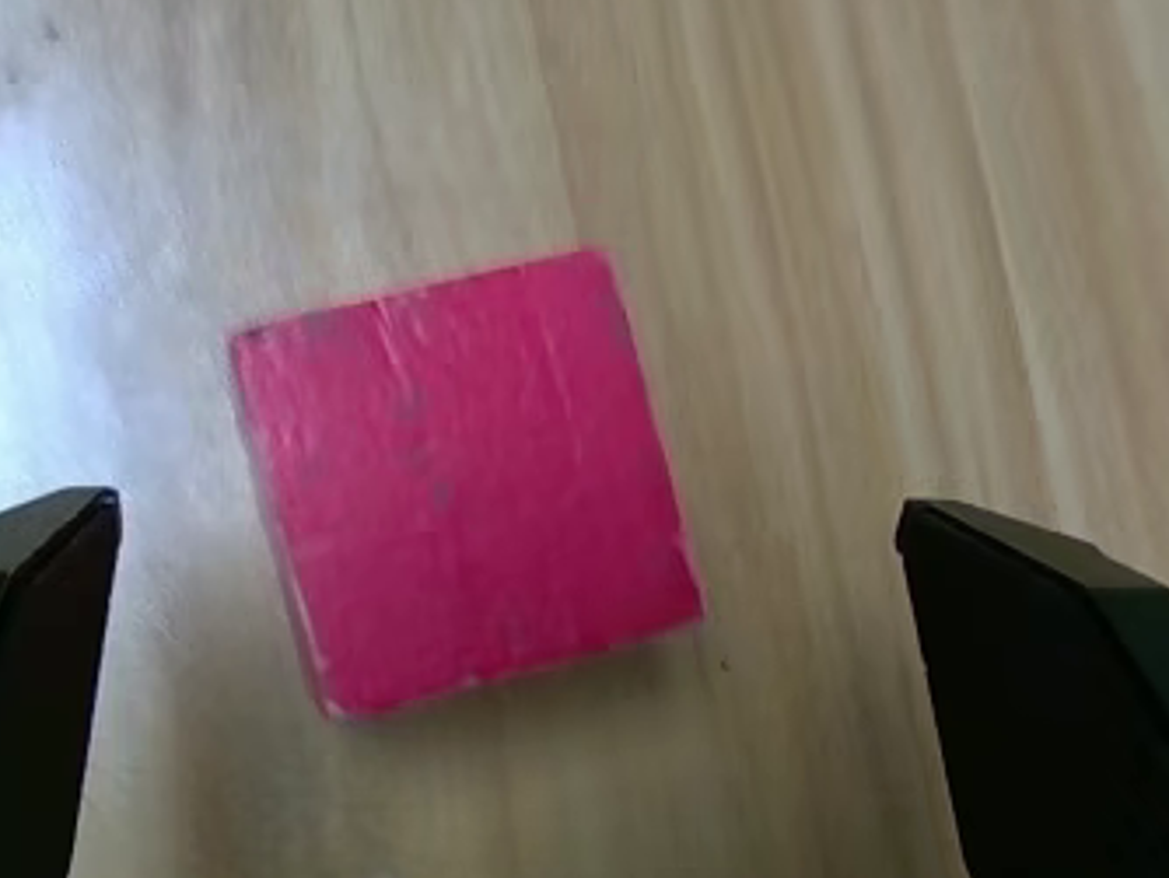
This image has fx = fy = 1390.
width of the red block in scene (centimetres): 4.0
